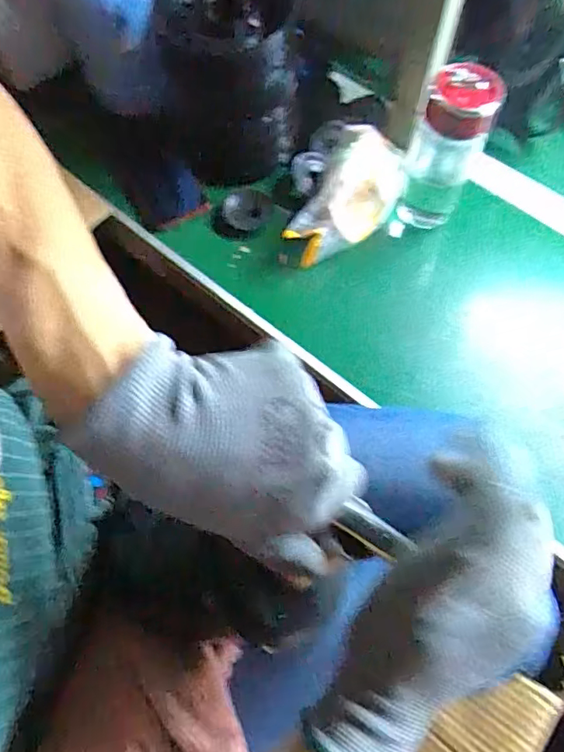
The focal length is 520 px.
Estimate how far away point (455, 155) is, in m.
0.55
